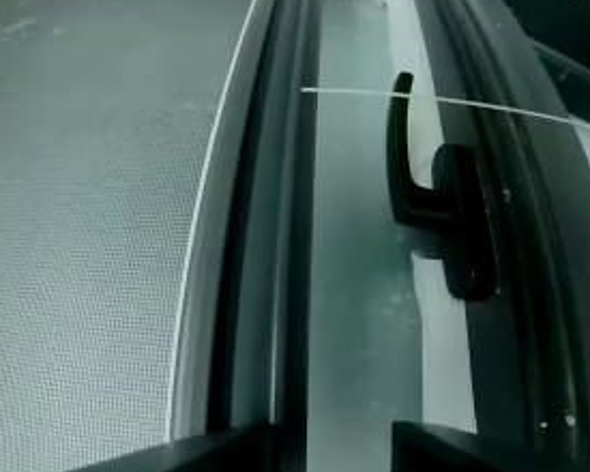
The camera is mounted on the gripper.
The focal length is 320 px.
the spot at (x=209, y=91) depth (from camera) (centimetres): 27.7
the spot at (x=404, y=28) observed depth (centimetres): 35.2
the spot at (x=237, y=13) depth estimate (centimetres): 33.6
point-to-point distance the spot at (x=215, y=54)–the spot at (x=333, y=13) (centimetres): 16.6
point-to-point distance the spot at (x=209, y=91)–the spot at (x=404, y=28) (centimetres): 25.2
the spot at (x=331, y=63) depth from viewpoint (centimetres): 31.7
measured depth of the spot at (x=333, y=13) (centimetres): 36.1
